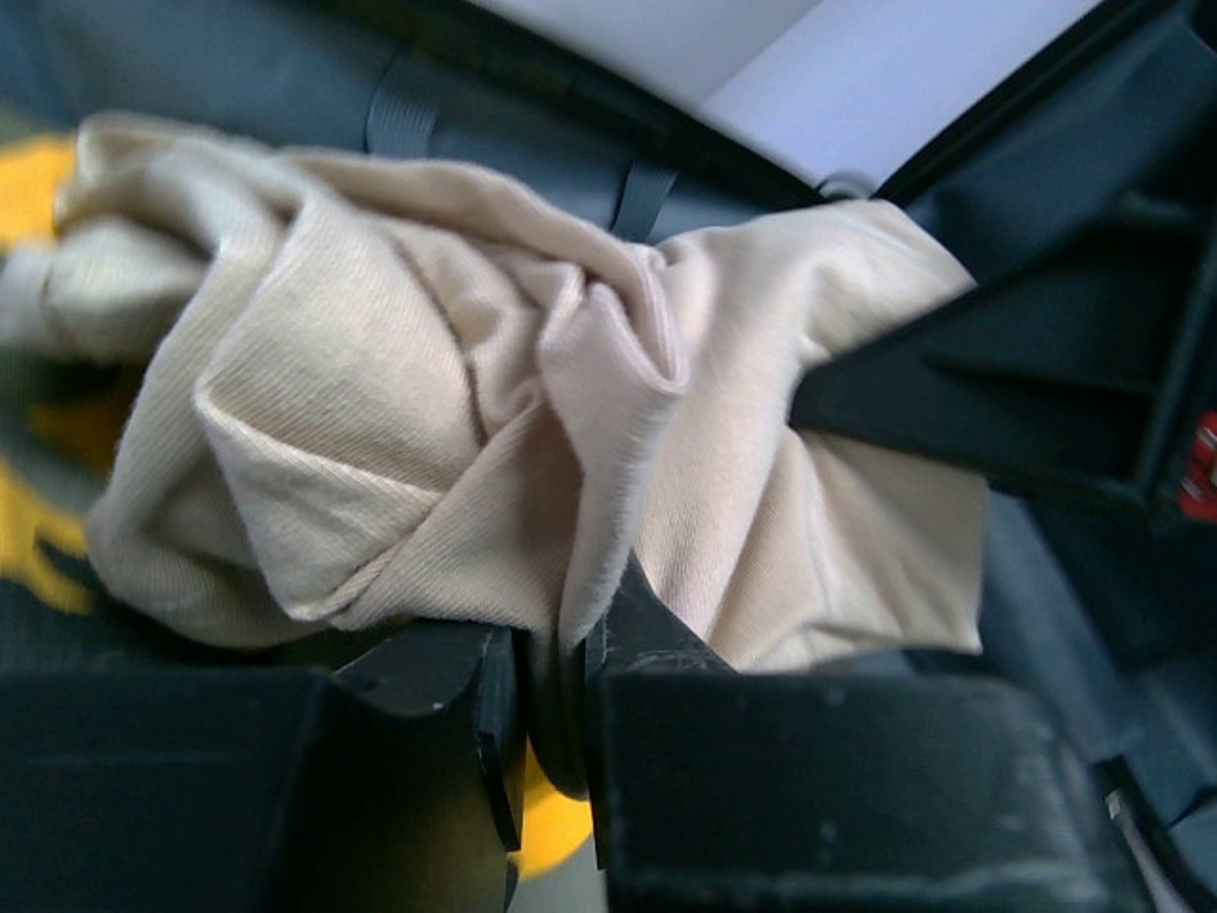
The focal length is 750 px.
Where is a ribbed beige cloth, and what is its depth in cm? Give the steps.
Location: (428, 398)
Opposite edges: (479, 619), (504, 176)
Span in the image = √((504 − 479)² + (619 − 176)²) = 444 px
Real span ≈ 6.4 cm
Depth = focal length × real span / span in the image = 750 × 6.4 / 444 = 10.8 cm
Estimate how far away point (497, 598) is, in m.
0.10
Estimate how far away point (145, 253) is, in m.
0.11
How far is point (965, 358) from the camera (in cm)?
17.4
